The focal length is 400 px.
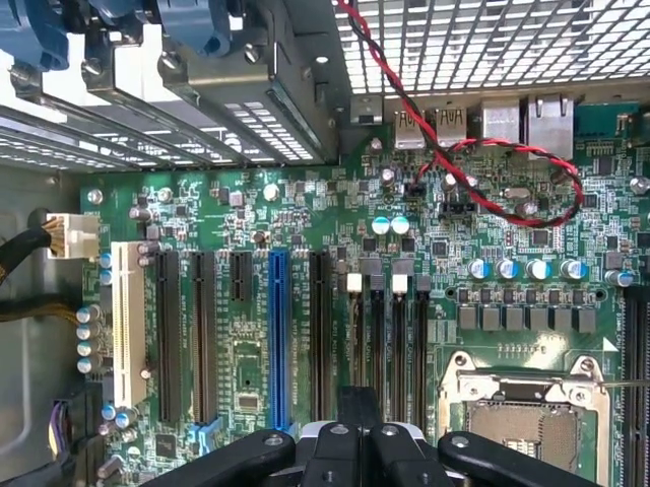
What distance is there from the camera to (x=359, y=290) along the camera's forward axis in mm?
183

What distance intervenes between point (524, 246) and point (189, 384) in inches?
7.27

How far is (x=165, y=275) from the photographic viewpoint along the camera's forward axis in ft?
0.673

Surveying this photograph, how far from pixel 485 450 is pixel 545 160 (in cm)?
12.0

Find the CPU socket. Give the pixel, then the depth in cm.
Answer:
(528, 407), 18.7 cm

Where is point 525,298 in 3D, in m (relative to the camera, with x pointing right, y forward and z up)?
(0.095, 0.187, -0.024)

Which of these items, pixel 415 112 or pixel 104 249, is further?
pixel 104 249

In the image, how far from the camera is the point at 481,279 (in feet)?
0.627

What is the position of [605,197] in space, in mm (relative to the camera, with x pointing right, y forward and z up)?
(129, 182, 23)

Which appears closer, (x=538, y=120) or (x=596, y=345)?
(x=538, y=120)

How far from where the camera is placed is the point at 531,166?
181 millimetres

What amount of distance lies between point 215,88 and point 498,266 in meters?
0.147

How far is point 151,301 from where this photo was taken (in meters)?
0.217

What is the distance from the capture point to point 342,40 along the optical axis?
0.378 feet

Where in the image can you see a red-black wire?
(488,194)

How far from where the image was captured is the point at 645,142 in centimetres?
17.2

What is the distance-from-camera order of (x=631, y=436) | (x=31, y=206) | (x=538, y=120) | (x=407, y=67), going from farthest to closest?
(x=31, y=206) → (x=631, y=436) → (x=538, y=120) → (x=407, y=67)

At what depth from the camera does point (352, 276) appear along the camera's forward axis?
182 mm

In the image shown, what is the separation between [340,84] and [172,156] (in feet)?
0.290
